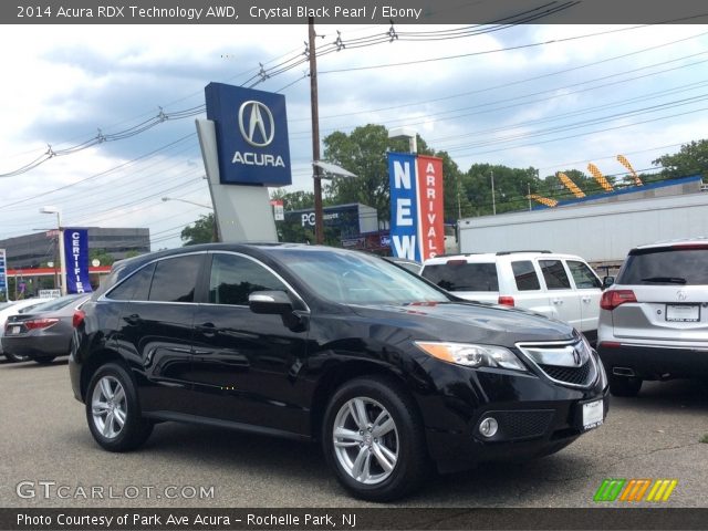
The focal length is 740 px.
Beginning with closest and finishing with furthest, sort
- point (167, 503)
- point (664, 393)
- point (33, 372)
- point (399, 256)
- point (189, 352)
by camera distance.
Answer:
point (167, 503), point (189, 352), point (664, 393), point (33, 372), point (399, 256)

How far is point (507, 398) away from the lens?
4.46m

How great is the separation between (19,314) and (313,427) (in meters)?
12.4

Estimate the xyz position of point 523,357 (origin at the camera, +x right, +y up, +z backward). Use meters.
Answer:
(1.06, -0.58, -4.60)

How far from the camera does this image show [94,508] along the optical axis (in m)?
4.83

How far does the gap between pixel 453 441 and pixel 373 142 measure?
7511 cm

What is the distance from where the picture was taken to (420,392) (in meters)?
4.54

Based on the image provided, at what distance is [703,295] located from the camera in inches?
284

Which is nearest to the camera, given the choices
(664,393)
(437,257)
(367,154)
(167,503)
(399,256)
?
(167,503)

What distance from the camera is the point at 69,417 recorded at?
8.38m

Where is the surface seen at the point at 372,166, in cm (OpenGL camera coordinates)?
(193, 1047, -7775)

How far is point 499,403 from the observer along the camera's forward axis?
446cm

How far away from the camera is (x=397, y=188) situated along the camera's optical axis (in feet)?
64.4

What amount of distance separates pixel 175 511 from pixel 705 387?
6857mm

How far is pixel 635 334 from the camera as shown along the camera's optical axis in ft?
25.1

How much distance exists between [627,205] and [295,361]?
27546 mm

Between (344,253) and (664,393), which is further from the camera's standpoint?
(664,393)

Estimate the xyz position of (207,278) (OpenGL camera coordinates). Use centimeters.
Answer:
(-121, -10, -606)

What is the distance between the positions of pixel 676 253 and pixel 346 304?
4195 mm

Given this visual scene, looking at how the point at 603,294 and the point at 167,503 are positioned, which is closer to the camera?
the point at 167,503

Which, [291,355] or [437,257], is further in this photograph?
[437,257]

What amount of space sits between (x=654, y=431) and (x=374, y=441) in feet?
10.4

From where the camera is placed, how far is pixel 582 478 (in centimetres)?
513
